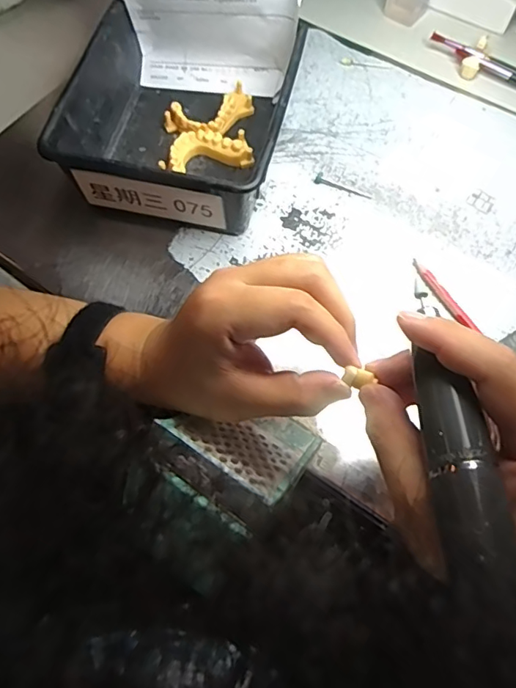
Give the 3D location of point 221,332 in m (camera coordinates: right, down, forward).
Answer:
(-0.018, -0.006, 0.249)

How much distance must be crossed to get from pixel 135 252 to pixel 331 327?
206 millimetres

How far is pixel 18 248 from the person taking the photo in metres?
0.41

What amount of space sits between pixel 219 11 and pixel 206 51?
0.04 metres

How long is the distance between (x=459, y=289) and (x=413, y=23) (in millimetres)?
311

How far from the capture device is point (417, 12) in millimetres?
502

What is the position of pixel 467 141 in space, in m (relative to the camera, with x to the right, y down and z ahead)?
(0.180, -0.174, 0.440)

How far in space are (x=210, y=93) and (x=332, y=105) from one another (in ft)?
0.36

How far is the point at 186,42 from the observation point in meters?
0.45

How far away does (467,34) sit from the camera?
1.661 ft

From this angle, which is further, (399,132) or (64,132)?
(399,132)

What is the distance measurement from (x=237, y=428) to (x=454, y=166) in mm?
290

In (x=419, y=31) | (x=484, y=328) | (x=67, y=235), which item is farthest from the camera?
(x=419, y=31)

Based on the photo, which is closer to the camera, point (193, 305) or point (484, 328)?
point (193, 305)

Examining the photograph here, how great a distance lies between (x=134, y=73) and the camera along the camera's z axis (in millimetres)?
456

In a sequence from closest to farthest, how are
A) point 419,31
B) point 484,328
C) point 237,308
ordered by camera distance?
point 237,308 → point 484,328 → point 419,31

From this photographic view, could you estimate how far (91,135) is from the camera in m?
0.41

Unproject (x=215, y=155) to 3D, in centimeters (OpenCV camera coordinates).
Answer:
(-3.6, -15.8, 42.9)

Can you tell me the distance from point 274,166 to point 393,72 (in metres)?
0.16

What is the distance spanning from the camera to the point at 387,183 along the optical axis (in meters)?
0.42

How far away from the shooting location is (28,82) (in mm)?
526

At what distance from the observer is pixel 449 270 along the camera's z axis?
381mm

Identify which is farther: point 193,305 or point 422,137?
point 422,137
